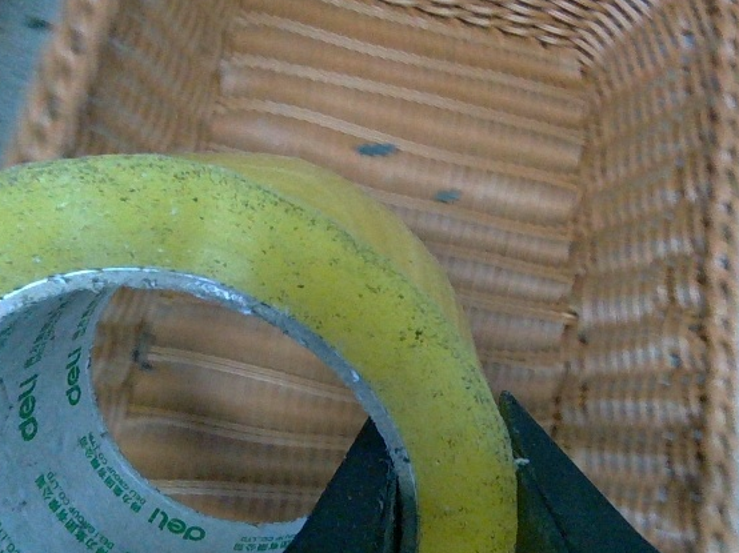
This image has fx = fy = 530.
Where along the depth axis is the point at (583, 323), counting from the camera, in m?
0.227 m

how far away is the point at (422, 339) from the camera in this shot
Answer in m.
0.071 m

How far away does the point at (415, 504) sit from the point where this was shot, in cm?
7.5 cm

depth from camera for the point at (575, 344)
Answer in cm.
22.6 cm

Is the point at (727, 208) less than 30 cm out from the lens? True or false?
True

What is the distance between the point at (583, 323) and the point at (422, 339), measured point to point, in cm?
17.9 cm

